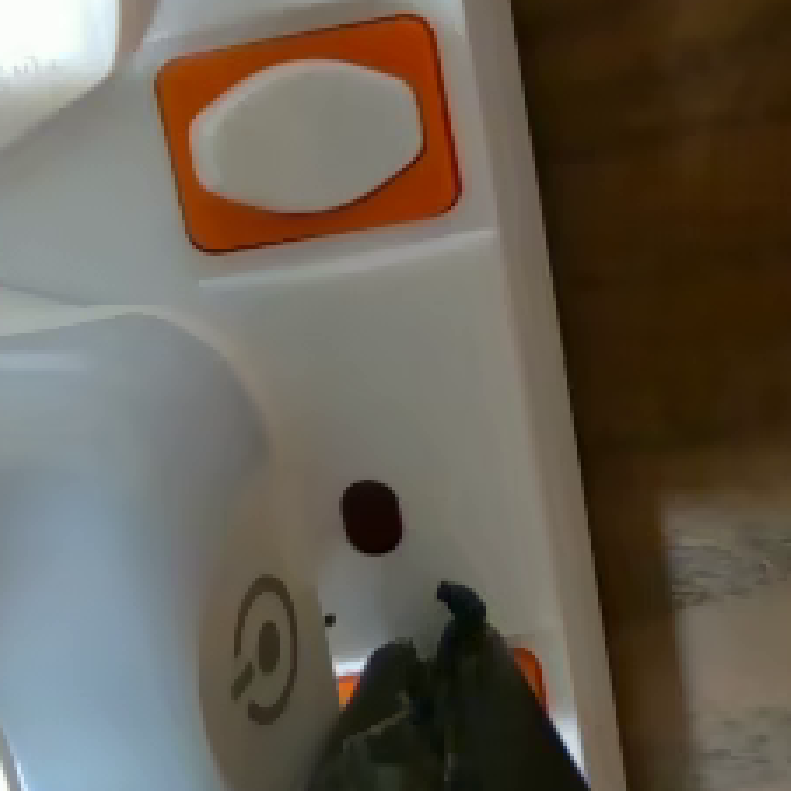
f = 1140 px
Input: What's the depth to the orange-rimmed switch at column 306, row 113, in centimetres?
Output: Around 8.7 centimetres
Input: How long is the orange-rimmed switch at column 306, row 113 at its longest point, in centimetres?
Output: Around 2.1 centimetres
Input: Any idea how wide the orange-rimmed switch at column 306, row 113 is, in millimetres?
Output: Around 15 millimetres
